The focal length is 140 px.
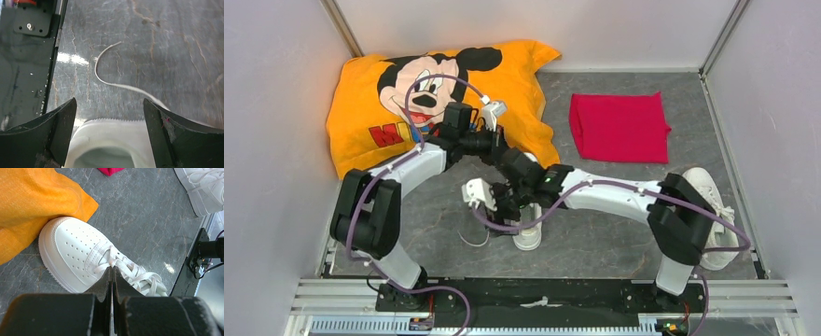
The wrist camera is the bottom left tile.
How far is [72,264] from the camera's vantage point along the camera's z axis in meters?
0.188

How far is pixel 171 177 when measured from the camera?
444 mm

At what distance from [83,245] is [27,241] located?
7.9cm

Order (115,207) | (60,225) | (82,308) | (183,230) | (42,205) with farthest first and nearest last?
(183,230) > (115,207) > (60,225) > (42,205) > (82,308)

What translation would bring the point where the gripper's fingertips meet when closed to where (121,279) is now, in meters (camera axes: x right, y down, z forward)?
(0.008, 0.002, -0.042)

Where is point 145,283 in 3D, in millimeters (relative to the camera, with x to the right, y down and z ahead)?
(45, 44, 196)

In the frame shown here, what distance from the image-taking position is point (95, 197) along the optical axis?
274 mm

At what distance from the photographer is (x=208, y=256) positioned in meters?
0.482

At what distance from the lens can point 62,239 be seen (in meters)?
0.181

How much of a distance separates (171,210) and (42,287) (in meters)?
0.410

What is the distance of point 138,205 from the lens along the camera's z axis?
0.345 meters

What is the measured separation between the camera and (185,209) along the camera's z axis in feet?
1.599

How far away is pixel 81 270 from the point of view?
191 millimetres

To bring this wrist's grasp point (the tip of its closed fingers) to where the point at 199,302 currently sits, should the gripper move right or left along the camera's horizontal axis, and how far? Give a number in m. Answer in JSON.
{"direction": "right", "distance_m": 0.022}

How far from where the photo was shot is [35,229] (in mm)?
189

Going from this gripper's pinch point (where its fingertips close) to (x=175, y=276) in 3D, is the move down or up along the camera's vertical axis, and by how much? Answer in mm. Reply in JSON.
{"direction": "down", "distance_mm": 56}

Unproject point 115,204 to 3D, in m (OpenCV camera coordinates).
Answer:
(0.002, -0.105, 0.301)

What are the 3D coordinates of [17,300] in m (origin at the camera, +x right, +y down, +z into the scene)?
(-0.023, 0.012, 0.033)

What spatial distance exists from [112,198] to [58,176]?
0.118m

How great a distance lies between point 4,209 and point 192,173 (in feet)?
1.688

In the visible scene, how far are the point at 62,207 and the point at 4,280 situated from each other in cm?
12.6

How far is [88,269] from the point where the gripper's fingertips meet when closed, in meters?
0.052

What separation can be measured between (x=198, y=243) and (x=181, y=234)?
10.2 centimetres

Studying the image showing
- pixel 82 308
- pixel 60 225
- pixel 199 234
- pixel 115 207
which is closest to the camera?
pixel 82 308

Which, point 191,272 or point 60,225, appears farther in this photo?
point 191,272

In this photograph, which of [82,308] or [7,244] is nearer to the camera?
[82,308]
